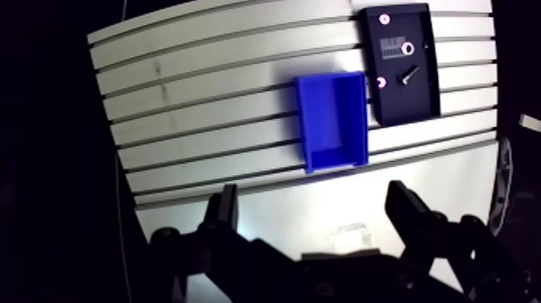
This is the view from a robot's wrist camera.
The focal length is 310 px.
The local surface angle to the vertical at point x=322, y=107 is 88°.
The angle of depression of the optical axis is 73°.
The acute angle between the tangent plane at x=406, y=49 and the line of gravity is 86°.
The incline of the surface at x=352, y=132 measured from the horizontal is 80°.
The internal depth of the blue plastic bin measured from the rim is 0.071 metres.
